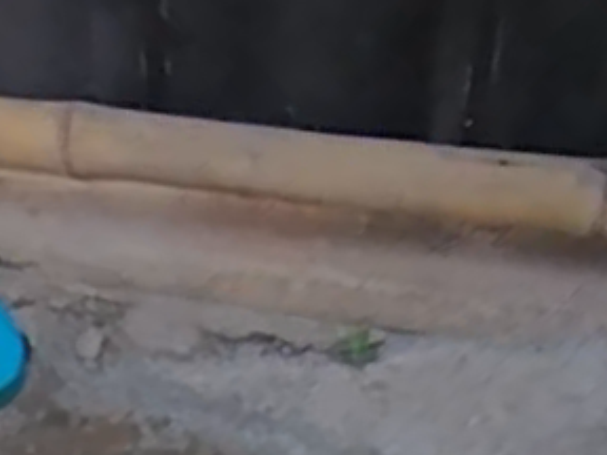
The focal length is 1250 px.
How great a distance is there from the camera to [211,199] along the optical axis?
1.003 m

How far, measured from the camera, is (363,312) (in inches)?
39.04

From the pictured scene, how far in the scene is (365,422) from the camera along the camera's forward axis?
949mm

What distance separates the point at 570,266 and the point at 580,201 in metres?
0.108

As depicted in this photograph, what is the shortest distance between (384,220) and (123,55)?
25.3cm

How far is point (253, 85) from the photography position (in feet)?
3.125

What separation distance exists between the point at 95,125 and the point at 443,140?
26.5cm

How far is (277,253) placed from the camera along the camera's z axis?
3.296ft

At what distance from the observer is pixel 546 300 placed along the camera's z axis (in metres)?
0.979

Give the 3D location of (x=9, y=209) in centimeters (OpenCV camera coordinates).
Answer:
(-23.8, -1.4, 101.5)

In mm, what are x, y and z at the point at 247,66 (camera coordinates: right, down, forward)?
(-42, -120, 944)

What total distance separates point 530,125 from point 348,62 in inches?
5.60

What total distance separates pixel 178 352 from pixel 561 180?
1.069 feet

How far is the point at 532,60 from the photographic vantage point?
2.982 feet

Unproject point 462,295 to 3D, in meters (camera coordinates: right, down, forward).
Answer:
(0.125, 0.054, 0.982)

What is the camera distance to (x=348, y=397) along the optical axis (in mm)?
959

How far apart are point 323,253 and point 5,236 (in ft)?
0.849

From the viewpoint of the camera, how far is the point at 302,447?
0.944m
